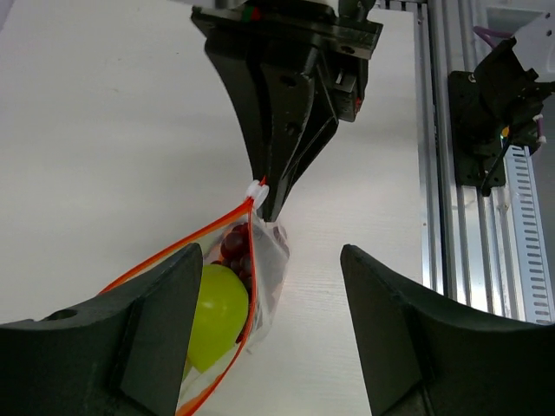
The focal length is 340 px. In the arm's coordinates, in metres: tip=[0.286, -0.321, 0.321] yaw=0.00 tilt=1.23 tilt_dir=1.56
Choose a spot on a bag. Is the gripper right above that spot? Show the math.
Bag: at (228, 331)
Where the gripper would land: (274, 311)
Gap right in the picture ≈ -0.036 m
Gap up in the picture ≈ -0.029 m
Picture right, in the arm's axes = (cos(yaw), sin(yaw)) = (cos(0.00), sin(0.00)) = (1.000, 0.000)
Picture up, in the arm's axes = (-sin(yaw), cos(yaw)) = (0.000, 1.000)
Move = gap right × picture right + gap up × picture up = -0.036 × (1.000, 0.000) + (-0.029) × (0.000, 1.000) = (-0.036, -0.029) m
Target = tip + move = (0.286, -0.321) + (-0.036, -0.029) = (0.250, -0.350) m
Distance to move = √((-0.036)² + (-0.029)²) = 0.046 m
Lined up (within 0.02 m)? 0.046 ≥ 0.02, so no
